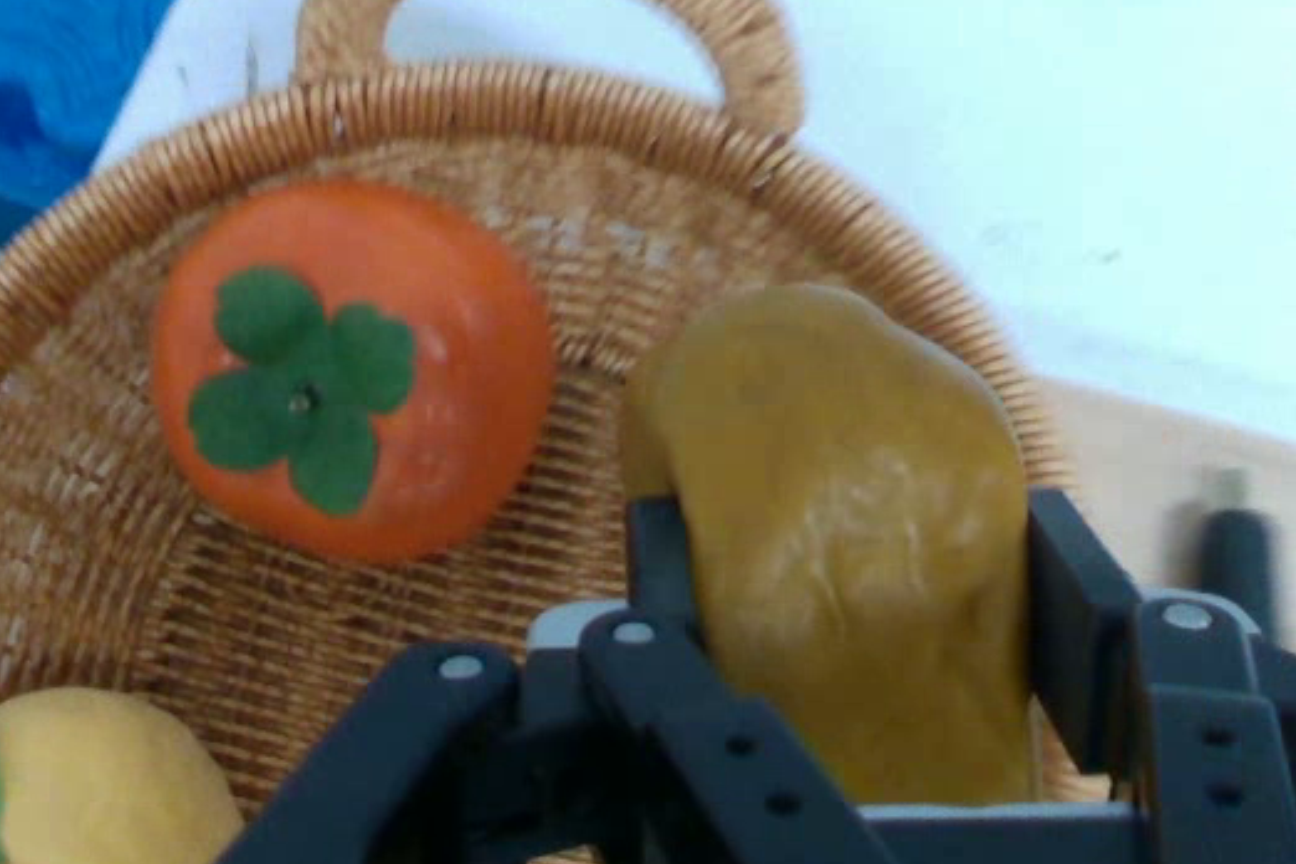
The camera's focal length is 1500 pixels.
If this photo were flipped left-to-right, on which side would the wicker basket near 18,522 appear, right or left? -> right
Which side of the persimmon would you tap to send it away from the middle of the picture, right or left? -> right
If the wrist turned the camera toward the wicker basket near 18,522, would it be turning right or left? -> left
